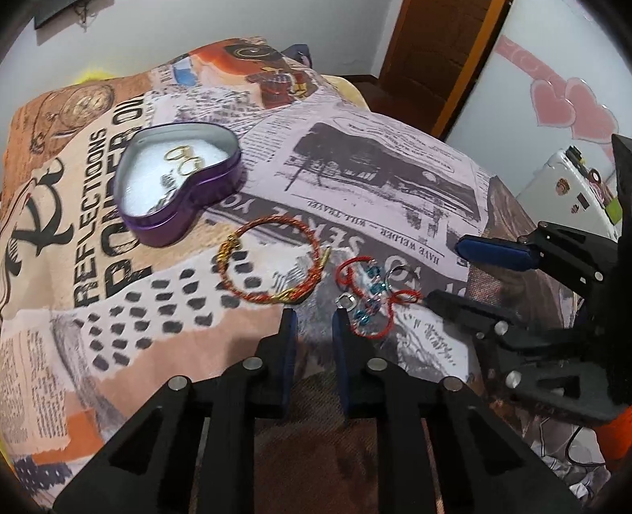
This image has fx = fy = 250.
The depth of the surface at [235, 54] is 0.44 m.
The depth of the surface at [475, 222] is 0.17 m.
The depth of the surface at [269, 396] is 0.07 m.
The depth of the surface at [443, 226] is 0.16 m.
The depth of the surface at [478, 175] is 0.22 m.
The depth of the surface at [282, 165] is 0.19 m.
